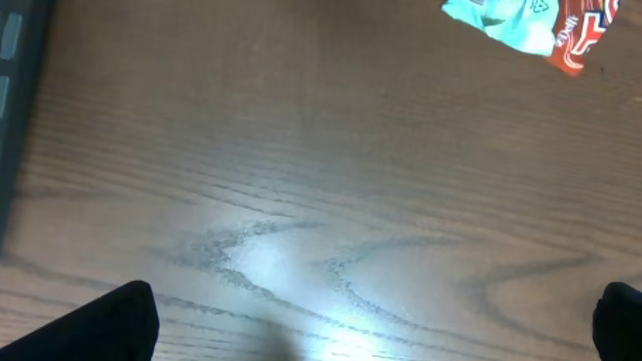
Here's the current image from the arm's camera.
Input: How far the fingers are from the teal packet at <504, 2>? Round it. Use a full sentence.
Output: From the fingertips, the distance to the teal packet at <504, 2> comes to 0.25 metres.
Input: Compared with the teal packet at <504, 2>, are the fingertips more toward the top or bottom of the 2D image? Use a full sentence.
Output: The fingertips are closer to the bottom edge than the teal packet at <504, 2>.
